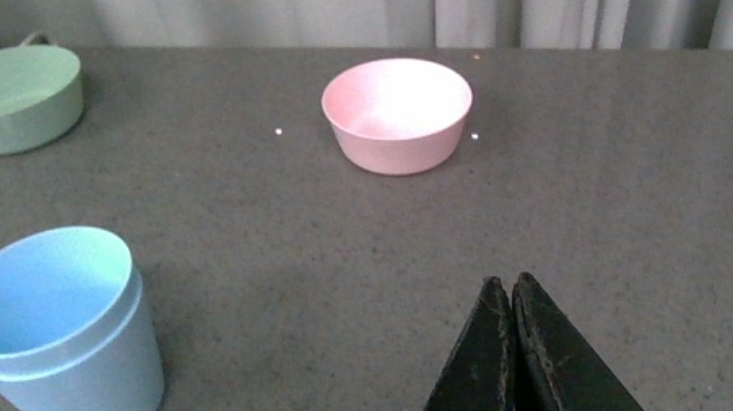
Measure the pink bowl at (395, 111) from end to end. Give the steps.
True span ≈ 11.2 cm
Endpoints: (327, 116), (465, 116)
Span in the image = 465 − 327 = 138 px
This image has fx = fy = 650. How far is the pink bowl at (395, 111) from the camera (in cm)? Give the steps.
Distance = focal length × true span ÷ span in the image = 650 × 11.2 ÷ 138 = 52.8 cm
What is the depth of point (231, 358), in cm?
37.3
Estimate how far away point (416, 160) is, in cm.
49.8
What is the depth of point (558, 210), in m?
0.48
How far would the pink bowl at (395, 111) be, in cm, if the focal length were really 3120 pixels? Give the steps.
Distance = focal length × true span ÷ span in the image = 3120 × 11.2 ÷ 138 = 253.2 cm
